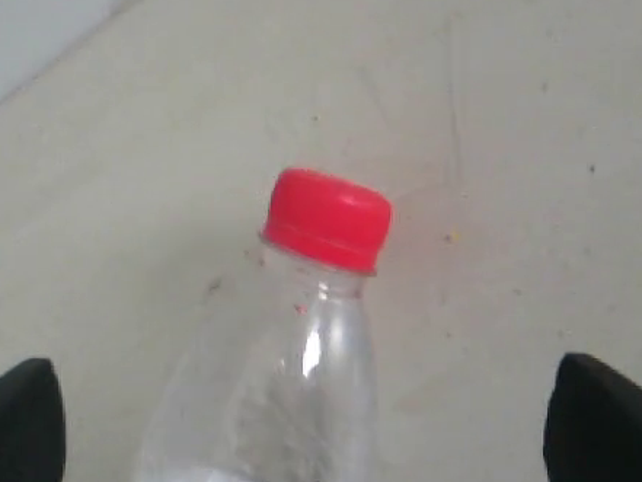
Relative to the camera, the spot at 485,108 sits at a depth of 190 millimeters.
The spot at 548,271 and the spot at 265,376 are 93 millimeters apart.
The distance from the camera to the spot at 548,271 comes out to 180 millimeters.
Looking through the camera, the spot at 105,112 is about 289 millimeters away.
